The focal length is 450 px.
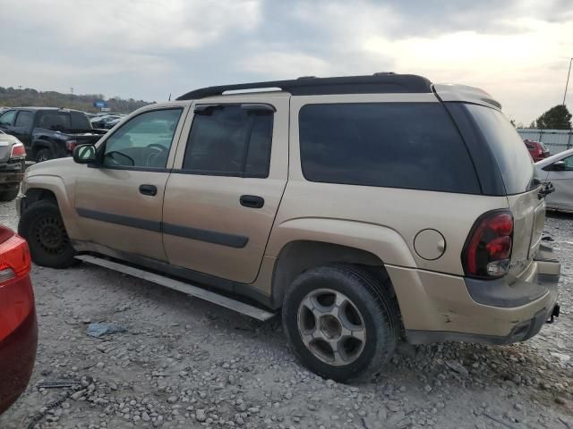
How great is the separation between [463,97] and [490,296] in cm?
109

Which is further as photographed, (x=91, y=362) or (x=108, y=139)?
(x=108, y=139)

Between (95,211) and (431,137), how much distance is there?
9.87ft

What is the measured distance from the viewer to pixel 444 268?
7.80ft

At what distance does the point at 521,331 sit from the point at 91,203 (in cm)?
354

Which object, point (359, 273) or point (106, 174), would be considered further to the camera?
point (106, 174)

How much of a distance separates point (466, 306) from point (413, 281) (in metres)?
0.29

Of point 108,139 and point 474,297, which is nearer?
point 474,297

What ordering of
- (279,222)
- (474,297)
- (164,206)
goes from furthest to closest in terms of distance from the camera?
(164,206), (279,222), (474,297)

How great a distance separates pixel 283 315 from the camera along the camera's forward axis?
2994mm

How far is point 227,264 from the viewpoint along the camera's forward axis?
3.25 metres

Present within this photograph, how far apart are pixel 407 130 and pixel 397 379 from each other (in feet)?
5.16

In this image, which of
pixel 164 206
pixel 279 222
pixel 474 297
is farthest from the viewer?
pixel 164 206

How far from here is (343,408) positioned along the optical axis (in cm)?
259

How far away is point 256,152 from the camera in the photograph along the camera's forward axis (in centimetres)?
315

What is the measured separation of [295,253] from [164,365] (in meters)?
1.13

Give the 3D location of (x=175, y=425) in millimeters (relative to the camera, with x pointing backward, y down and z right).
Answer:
(-2412, 1124, -587)

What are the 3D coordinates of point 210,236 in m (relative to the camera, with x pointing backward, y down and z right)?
(-3.28, 0.16, -0.55)

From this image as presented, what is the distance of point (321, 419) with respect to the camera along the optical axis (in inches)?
98.3

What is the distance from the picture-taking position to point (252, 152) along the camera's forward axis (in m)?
3.17

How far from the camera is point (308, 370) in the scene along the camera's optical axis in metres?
2.95

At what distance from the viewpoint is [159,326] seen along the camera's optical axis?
138 inches

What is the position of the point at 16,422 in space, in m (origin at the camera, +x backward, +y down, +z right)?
(-2.35, 1.08, -1.40)
